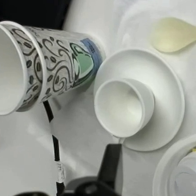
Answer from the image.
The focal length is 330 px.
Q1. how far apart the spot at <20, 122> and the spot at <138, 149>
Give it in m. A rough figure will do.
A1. 0.23 metres

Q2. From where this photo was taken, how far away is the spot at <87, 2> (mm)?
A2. 390 millimetres

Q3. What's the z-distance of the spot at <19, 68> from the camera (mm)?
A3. 288 millimetres

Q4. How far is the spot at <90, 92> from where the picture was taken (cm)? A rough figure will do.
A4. 42 centimetres

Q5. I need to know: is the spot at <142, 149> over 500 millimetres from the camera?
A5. no

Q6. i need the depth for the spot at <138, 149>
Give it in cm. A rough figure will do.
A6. 39 centimetres

